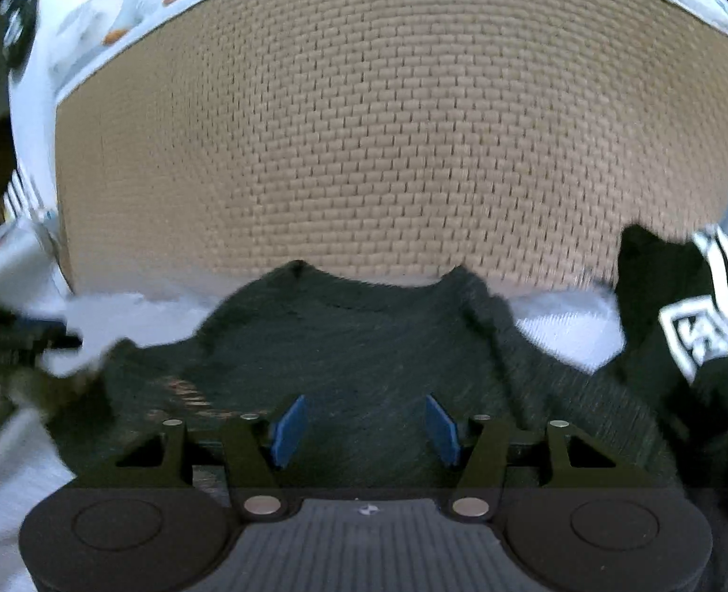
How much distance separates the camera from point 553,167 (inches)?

11 inches.

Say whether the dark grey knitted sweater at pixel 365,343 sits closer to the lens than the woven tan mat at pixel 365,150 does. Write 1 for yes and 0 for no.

1

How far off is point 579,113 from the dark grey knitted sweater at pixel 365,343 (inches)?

12 inches.

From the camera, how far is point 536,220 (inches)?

12 inches.

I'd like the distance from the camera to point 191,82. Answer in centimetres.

35 centimetres.

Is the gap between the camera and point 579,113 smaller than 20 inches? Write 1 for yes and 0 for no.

1

